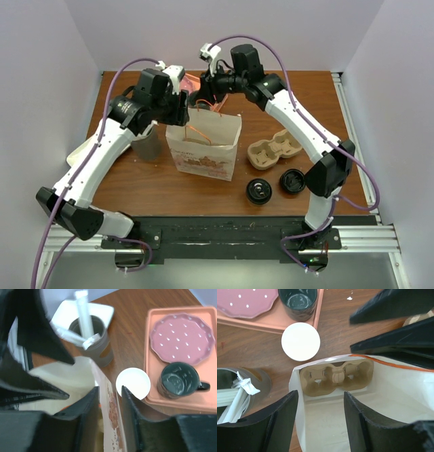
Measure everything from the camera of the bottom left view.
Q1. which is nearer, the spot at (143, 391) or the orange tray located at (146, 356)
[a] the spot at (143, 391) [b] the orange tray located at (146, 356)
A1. [a]

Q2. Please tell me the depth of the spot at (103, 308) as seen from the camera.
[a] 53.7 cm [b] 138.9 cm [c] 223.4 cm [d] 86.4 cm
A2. [a]

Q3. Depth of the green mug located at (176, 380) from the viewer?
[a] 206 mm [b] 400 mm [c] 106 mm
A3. [b]

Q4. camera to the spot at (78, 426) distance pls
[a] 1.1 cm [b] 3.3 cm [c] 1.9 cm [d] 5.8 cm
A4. [d]

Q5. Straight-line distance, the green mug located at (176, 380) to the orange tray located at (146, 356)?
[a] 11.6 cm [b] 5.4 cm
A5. [a]

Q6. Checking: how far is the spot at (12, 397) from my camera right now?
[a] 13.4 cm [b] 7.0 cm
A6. [a]

